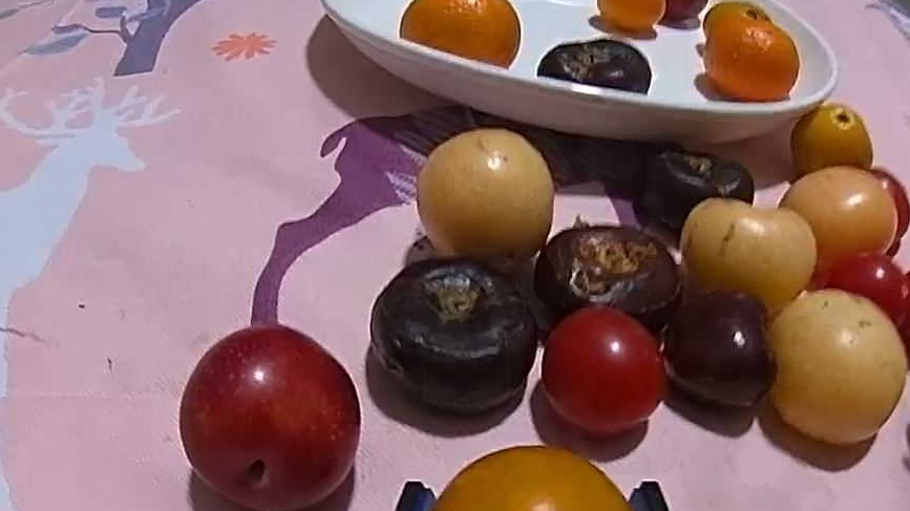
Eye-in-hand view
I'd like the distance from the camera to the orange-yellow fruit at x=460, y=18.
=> The camera is 21.7 centimeters from the orange-yellow fruit at x=460, y=18.
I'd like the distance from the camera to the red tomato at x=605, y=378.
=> The camera is 14.2 centimeters from the red tomato at x=605, y=378.
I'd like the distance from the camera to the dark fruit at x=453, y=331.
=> The camera is 14.8 centimeters from the dark fruit at x=453, y=331.
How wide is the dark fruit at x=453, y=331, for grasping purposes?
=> Around 4.0 centimeters, I'd say.
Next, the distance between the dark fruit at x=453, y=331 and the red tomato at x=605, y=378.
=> Estimated: 3.6 centimeters.
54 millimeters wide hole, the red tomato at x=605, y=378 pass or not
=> Yes.
